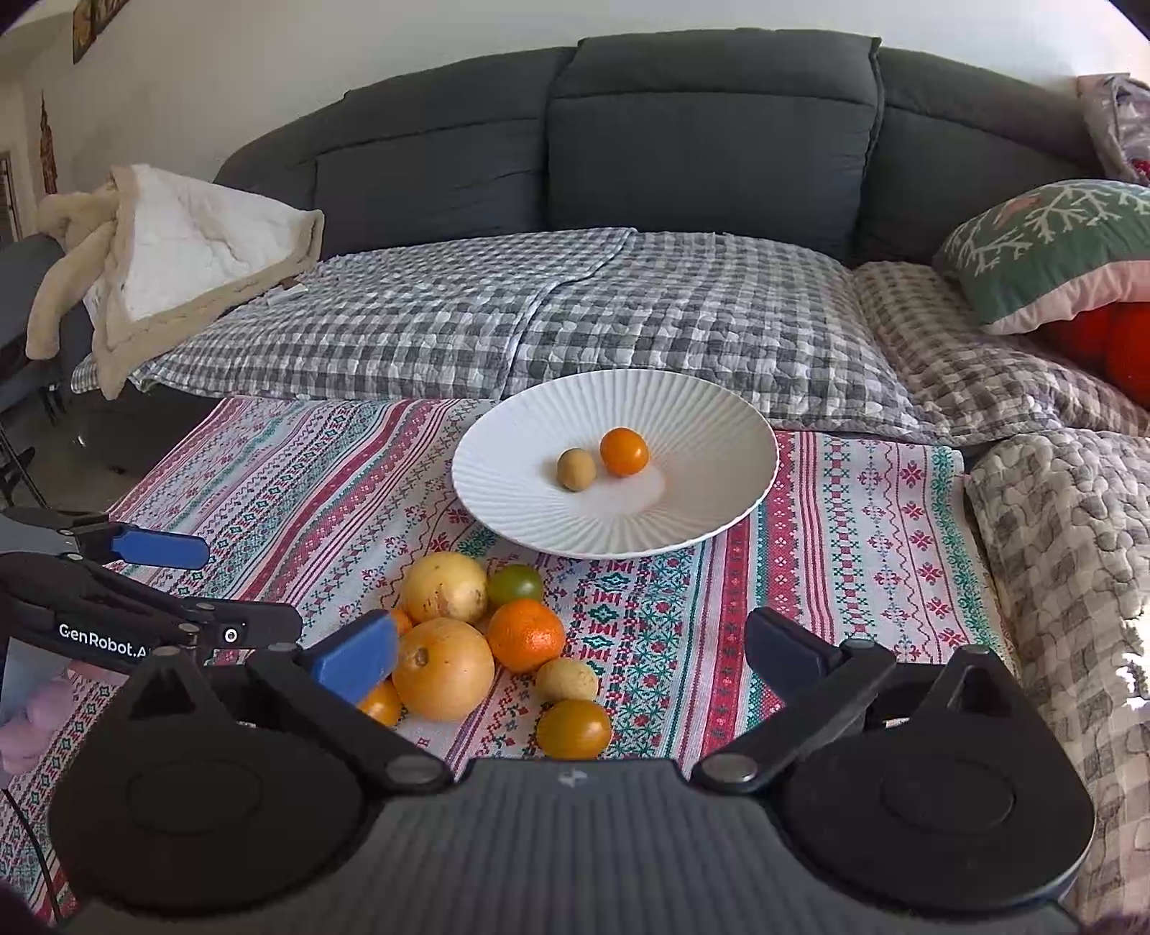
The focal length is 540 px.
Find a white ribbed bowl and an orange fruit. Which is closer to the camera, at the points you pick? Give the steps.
White ribbed bowl: at (712, 465), depth ≈ 34.8 cm
Orange fruit: at (525, 634), depth ≈ 24.5 cm
Compare the depths: 24.5 < 34.8
Closer to the camera: orange fruit
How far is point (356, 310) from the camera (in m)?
0.584
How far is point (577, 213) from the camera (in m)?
0.865
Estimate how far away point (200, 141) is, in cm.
117.2
